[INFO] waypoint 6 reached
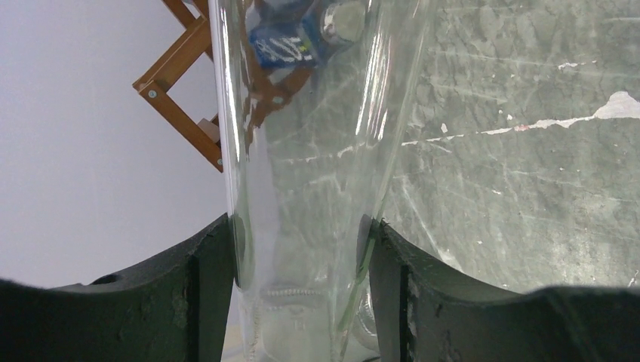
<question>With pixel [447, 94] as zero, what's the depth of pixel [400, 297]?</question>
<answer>approx. -0.205 m</answer>
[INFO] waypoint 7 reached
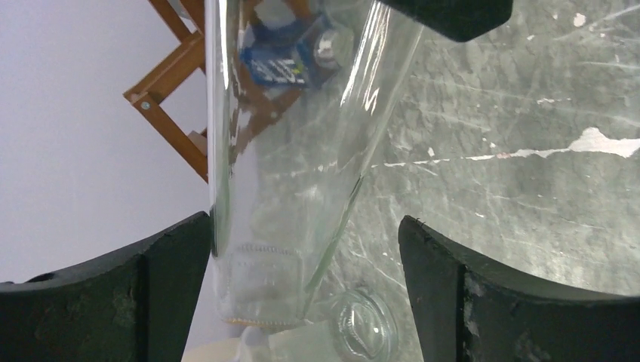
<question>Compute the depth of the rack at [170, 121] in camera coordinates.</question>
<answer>approx. 0.361 m</answer>
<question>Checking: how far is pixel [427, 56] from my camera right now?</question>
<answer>approx. 0.311 m</answer>
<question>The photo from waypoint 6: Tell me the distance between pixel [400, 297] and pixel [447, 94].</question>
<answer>approx. 0.251 m</answer>
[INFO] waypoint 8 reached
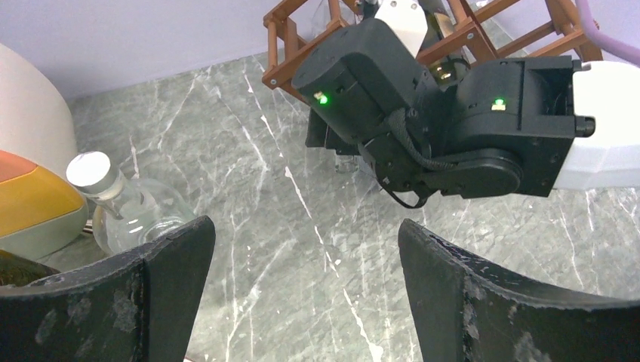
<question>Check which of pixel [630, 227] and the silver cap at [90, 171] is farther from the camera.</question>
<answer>pixel [630, 227]</answer>
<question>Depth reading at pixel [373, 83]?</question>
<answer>approx. 0.196 m</answer>
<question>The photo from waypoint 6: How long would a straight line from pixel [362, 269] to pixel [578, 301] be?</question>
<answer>approx. 0.116 m</answer>
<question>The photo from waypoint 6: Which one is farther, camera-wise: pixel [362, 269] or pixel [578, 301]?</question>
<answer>pixel [362, 269]</answer>
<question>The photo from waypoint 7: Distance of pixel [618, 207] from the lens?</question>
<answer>approx. 0.199 m</answer>
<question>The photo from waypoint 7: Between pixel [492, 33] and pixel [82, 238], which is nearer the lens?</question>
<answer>pixel [492, 33]</answer>
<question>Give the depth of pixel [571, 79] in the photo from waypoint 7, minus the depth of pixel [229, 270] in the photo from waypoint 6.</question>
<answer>0.096 m</answer>
